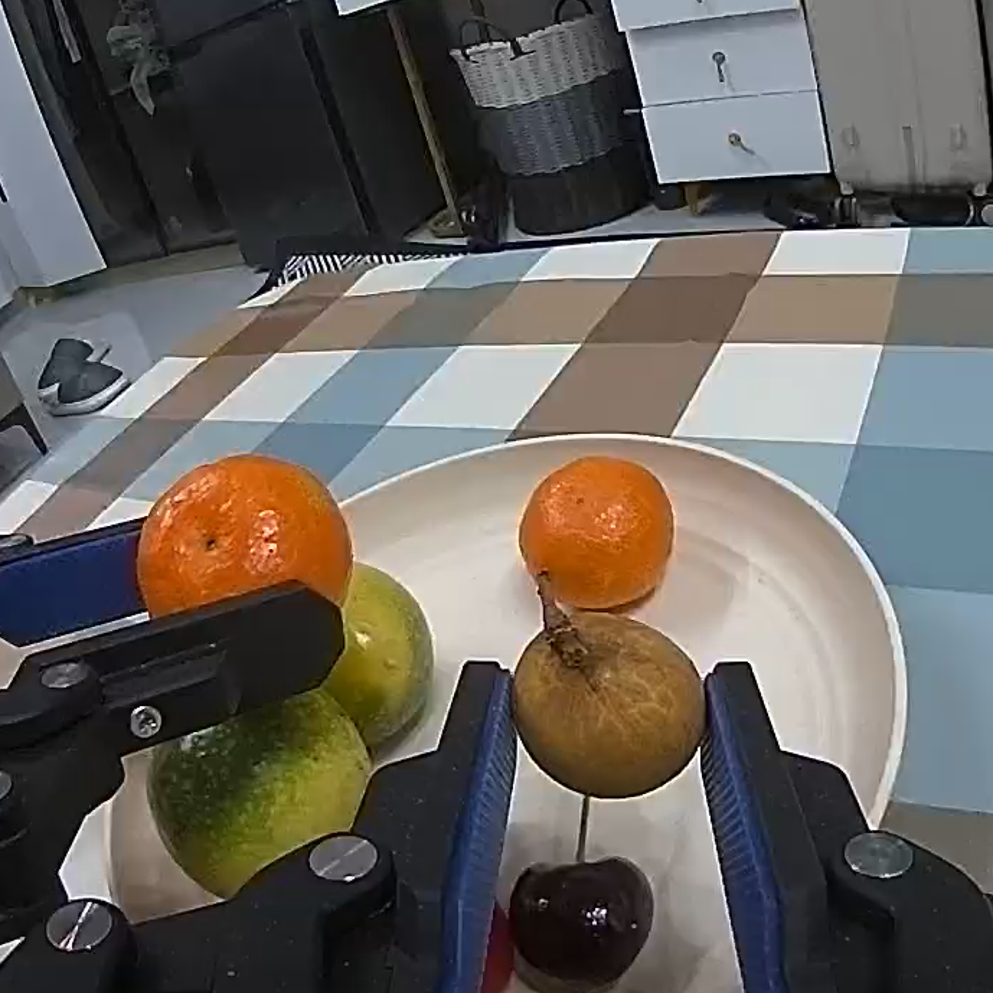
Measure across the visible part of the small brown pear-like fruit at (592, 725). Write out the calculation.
True span: about 2.4 cm
Endpoints: (566, 787), (637, 620)
Apparent span = sqrt((637 - 566)^2 + (787 - 620)^2) = 181 px
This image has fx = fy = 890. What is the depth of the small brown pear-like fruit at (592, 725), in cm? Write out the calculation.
Distance = focal length * true span / apparent span = 890 * 2.4 / 181 = 11.8 cm
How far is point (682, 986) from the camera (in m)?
0.148
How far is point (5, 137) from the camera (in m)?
2.475
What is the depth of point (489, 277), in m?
0.476
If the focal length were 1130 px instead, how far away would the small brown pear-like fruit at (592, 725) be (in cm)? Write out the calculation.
Distance = focal length * true span / apparent span = 1130 * 2.4 / 181 = 15.0 cm
